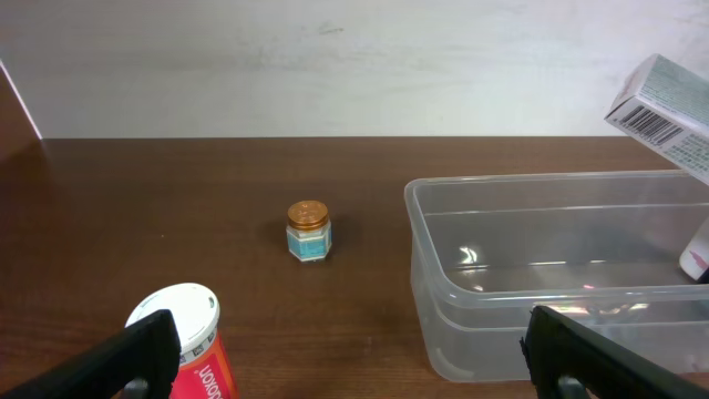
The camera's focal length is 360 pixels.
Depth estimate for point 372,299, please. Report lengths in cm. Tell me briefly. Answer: Point 372,299 appears at a camera distance of 31.8 cm.
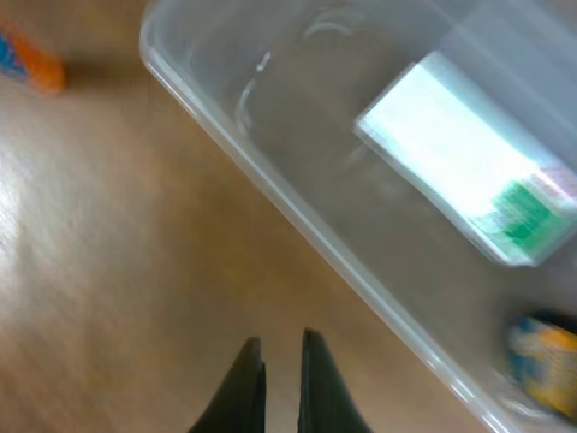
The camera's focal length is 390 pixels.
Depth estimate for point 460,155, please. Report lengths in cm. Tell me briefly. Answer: Point 460,155 appears at a camera distance of 22.2 cm.
